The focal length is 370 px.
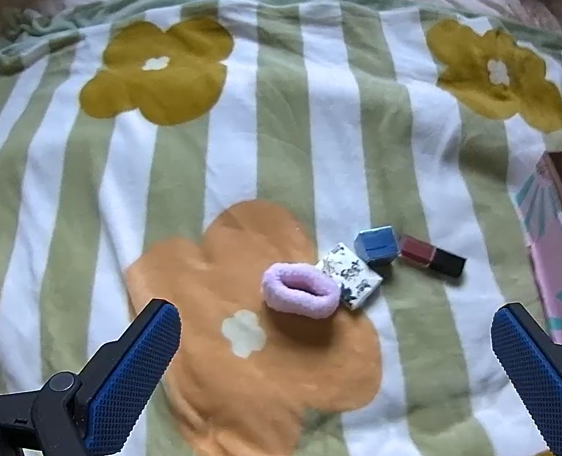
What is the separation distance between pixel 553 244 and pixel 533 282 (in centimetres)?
5.6

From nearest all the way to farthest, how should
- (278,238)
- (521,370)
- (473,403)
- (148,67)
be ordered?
(521,370) → (473,403) → (278,238) → (148,67)

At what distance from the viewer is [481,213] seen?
43.8cm

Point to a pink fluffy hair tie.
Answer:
(299, 288)

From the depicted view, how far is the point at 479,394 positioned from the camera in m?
0.31

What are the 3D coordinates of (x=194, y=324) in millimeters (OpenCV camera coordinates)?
(-86, 94, 350)

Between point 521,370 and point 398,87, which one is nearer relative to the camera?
point 521,370

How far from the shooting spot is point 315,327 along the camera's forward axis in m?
0.36

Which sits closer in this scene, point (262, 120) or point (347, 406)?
point (347, 406)

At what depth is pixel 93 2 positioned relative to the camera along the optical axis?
659 mm

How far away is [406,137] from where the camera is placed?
47.1cm

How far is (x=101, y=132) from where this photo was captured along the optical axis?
48.5 centimetres

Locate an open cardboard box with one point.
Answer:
(558, 252)

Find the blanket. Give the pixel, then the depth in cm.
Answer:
[276, 131], 49.0 cm

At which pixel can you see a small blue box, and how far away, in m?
(376, 244), 0.398 m

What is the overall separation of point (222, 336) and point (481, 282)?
11.83 inches

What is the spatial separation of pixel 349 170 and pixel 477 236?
0.19 metres

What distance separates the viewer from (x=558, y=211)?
13.82 inches

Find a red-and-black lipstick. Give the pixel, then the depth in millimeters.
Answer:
(431, 253), 402 millimeters

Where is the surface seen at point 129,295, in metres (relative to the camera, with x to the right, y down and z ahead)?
(-0.168, 0.075, 0.381)

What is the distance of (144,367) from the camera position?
0.09 m

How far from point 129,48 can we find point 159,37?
0.06 metres

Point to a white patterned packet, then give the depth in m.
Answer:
[351, 275], 0.388 m
